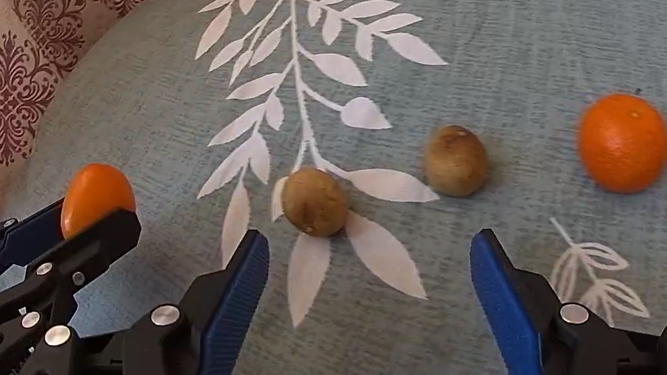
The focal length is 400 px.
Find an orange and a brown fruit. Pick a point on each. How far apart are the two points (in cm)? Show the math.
Orange: pixel (621, 138), depth: about 12.3 cm
Brown fruit: pixel (314, 205), depth: about 14.9 cm
Gap in the image plane: about 11.6 cm
Depth gap = 14.9 - 12.3 = 2.6 cm
Total distance = sqrt(gap in the image plane^2 + depth gap^2) = sqrt(11.6^2 + 2.6^2) = 11.9 cm
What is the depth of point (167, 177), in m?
0.20
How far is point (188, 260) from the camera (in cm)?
16.7
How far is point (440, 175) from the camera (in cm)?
14.9
